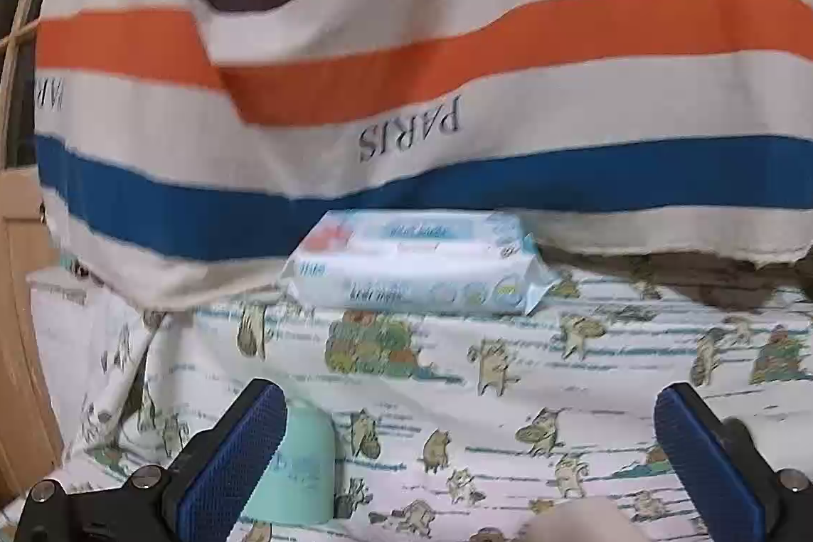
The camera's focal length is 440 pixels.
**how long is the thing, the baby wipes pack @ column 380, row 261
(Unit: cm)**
around 20.1 cm

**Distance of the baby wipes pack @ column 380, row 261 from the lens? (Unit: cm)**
About 33.3 cm.

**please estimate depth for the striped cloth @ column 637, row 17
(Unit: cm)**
Its depth is about 33.2 cm.

